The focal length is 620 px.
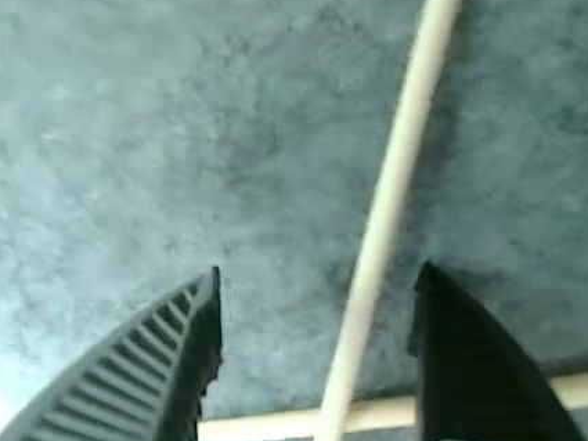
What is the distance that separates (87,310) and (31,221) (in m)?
0.027

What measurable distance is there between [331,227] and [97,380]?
57mm

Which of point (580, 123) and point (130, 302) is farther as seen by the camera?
point (130, 302)

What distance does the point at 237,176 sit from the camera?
138 millimetres

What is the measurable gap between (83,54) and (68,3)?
0.013 meters

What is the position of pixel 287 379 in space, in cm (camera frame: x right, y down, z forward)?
(-0.2, 3.6, 14.2)

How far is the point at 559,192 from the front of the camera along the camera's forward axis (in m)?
0.116

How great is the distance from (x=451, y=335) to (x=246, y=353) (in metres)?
0.056

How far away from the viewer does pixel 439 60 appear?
0.119 meters

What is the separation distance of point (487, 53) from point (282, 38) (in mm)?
41

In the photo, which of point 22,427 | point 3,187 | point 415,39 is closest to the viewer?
point 22,427

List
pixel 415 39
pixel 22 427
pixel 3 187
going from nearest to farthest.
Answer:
pixel 22 427 < pixel 415 39 < pixel 3 187

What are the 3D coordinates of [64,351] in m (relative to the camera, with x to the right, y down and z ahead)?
(-0.060, 0.034, 0.165)

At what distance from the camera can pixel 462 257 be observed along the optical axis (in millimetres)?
124

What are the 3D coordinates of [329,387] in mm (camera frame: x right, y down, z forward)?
(8, 36, 138)

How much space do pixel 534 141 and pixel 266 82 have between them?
0.180 feet

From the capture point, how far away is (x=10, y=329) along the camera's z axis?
171 mm

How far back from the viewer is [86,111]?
14.8 cm

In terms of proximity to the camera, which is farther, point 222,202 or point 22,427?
point 222,202

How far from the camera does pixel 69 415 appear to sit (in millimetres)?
90

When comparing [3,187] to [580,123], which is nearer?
[580,123]

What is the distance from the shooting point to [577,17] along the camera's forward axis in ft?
0.362

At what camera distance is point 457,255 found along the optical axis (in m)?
0.124
